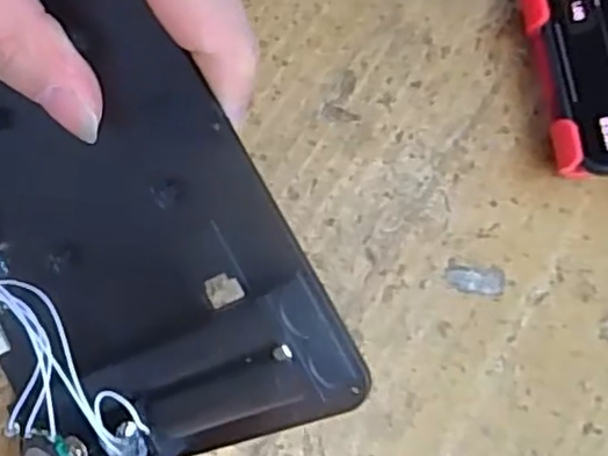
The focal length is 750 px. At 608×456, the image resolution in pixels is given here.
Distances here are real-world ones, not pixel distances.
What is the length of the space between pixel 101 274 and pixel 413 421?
11.6 cm

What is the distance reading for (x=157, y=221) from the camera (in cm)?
18.3

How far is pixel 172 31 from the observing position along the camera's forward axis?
15.7 centimetres

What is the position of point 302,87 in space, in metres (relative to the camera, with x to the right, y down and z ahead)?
(-0.002, -0.049, 0.270)

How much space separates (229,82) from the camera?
16.1 cm

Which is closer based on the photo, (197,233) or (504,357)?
(197,233)

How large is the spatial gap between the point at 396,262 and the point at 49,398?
12.5 cm

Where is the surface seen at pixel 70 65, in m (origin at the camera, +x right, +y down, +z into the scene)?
(-0.053, -0.037, 0.163)

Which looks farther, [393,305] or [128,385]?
[393,305]

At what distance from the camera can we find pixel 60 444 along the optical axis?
190 mm

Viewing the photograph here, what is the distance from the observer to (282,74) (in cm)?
26.9

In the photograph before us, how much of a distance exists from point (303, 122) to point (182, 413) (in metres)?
0.123

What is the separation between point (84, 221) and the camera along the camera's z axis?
19.5 cm

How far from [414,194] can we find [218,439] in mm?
120

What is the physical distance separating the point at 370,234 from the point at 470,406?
2.41 inches

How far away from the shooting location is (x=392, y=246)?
0.876 feet

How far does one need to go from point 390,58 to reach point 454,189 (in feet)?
0.165

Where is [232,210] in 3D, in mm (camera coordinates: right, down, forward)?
(-16, -4, 171)

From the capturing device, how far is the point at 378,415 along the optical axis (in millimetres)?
255

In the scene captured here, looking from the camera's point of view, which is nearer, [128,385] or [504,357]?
[128,385]

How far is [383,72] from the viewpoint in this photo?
0.278 meters
